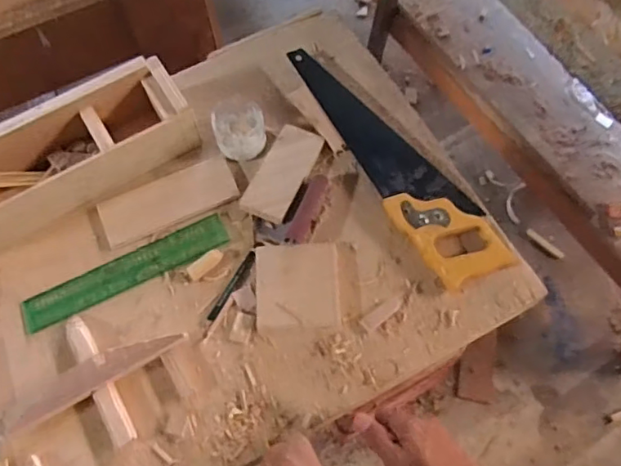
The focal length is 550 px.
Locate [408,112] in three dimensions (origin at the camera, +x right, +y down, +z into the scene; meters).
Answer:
(0.135, -0.166, 0.762)

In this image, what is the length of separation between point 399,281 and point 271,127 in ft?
0.881

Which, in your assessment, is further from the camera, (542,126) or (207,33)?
(542,126)

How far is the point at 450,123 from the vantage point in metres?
1.738

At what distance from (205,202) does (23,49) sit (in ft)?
1.794

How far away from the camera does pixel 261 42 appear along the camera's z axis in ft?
2.674

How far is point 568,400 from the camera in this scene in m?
1.359

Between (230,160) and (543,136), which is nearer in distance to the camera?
(230,160)

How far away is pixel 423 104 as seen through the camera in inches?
69.43

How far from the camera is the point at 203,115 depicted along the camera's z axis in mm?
770

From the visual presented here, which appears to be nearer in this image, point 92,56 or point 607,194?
point 92,56

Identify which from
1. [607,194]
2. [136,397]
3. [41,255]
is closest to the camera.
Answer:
[136,397]

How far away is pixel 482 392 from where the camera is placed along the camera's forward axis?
1.359 meters

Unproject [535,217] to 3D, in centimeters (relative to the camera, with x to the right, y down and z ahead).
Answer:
(64.3, -4.3, 157.9)

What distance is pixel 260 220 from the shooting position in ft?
2.272

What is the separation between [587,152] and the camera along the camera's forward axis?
177.8cm

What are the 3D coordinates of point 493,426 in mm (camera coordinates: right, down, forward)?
(433, 459, 1313)

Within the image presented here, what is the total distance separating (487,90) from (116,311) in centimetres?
148.2

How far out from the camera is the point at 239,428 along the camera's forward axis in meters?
0.586

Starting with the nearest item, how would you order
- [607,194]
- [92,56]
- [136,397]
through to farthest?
1. [136,397]
2. [92,56]
3. [607,194]

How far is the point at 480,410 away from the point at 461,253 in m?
0.802

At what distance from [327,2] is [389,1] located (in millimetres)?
455

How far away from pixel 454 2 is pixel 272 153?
1589 millimetres
